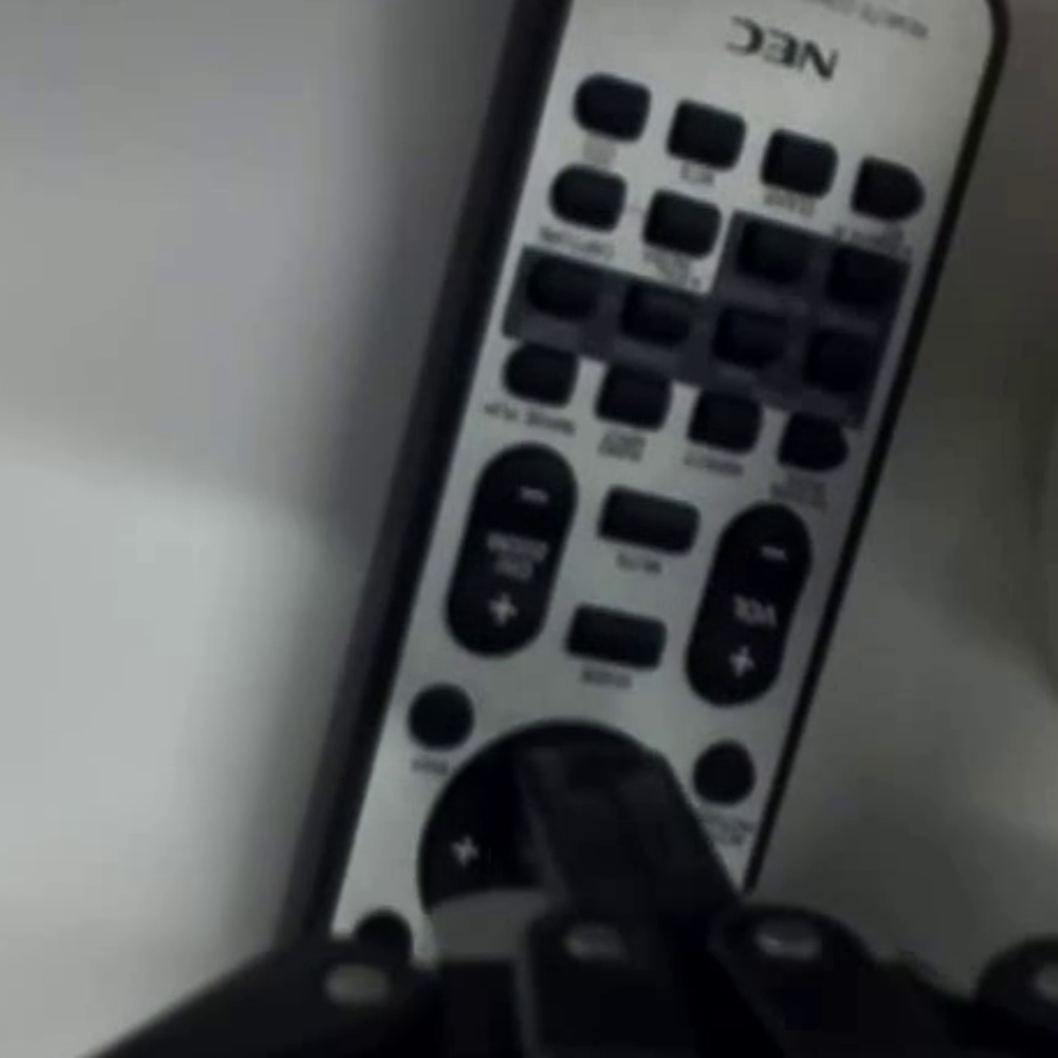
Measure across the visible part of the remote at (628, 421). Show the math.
Actual size ≈ 5.0 cm
Edge pixels: (427, 371), (874, 484)
Apparent size = √((874 - 427)² + (484 - 371)²) = 461 px
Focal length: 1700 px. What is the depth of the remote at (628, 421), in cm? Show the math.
Depth = focal length × actual size / apparent size = 1700 × 5.0 / 461 = 18.4 cm
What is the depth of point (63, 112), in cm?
17.4
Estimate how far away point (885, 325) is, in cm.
17.6
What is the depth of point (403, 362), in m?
0.19
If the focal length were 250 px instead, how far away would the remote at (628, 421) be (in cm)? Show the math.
Depth = focal length × actual size / apparent size = 250 × 5.0 / 461 = 2.7 cm
